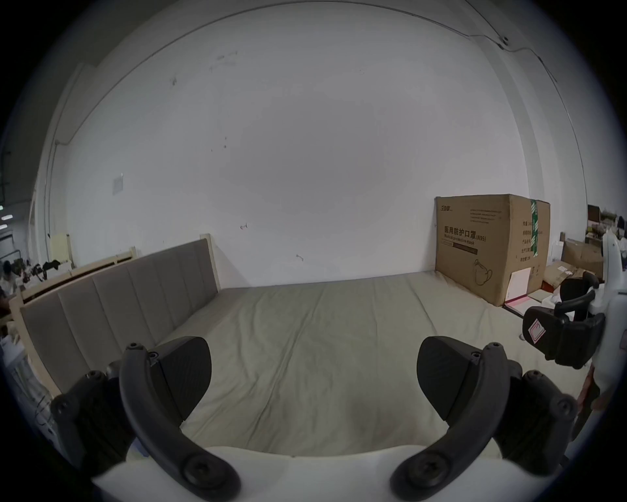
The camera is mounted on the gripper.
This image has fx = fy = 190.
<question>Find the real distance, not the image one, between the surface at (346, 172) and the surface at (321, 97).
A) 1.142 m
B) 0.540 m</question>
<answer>B</answer>
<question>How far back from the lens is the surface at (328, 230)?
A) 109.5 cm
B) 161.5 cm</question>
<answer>A</answer>
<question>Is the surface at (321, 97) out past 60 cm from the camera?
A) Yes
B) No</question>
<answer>A</answer>
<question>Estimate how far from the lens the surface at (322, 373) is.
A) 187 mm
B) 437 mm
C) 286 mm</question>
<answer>B</answer>
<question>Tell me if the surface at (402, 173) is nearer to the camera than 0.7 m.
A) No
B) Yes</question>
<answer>A</answer>
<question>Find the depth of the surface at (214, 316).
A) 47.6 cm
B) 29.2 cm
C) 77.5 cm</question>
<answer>C</answer>
